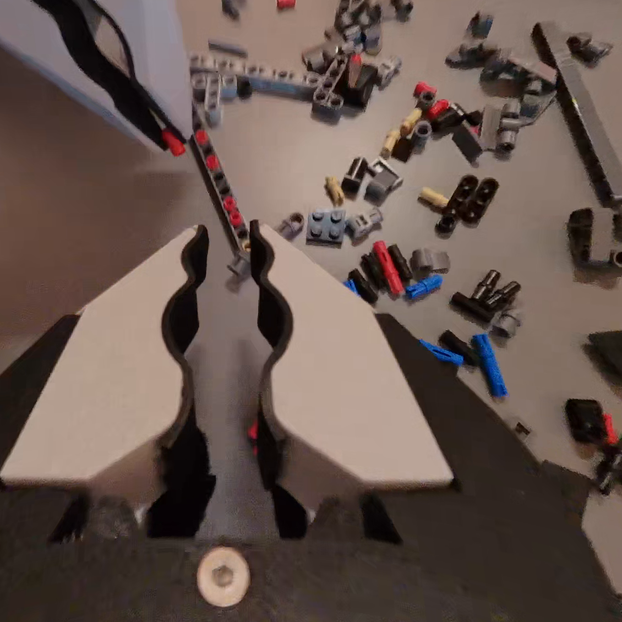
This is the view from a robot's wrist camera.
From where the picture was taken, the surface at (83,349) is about 3 in away.
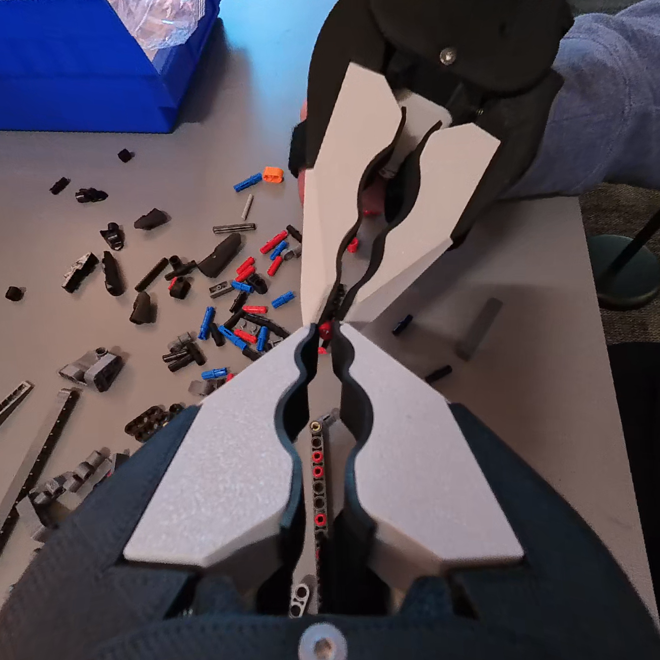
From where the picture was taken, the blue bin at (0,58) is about 13 in away.
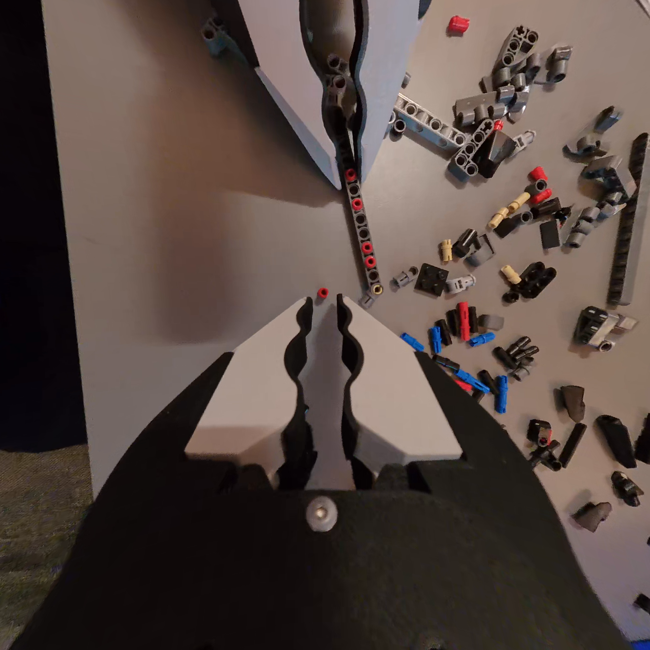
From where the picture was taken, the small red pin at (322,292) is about 6 in away.
